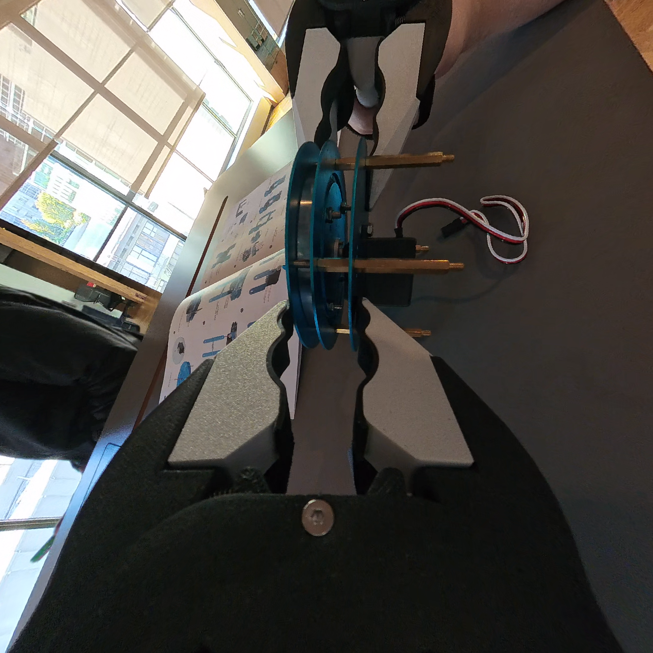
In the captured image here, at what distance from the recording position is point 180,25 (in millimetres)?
4233

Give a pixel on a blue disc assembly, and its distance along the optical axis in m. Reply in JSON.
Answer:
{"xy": [323, 244], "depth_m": 0.129}

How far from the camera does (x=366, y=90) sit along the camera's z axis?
19.9 cm

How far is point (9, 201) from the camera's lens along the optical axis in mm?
2587

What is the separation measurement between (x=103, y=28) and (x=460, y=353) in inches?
224.54

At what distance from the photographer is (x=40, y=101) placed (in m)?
2.872

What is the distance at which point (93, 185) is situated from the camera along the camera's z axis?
123.59 inches

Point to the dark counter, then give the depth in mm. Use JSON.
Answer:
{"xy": [547, 388], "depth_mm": 130}

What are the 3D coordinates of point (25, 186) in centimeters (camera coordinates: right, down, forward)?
(-296.8, -138.3, 270.0)

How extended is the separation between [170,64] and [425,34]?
585.2cm

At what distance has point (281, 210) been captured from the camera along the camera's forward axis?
1.322ft

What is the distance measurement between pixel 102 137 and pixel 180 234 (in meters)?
1.287

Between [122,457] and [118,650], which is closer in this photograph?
[118,650]

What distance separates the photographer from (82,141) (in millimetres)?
3117

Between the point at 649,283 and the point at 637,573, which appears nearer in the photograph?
the point at 637,573

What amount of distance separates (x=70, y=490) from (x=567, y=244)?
12.763 ft

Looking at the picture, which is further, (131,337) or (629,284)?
(131,337)

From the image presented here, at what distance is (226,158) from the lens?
4.653 metres

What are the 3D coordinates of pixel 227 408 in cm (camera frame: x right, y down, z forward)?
(-2.8, 2.3, 7.6)
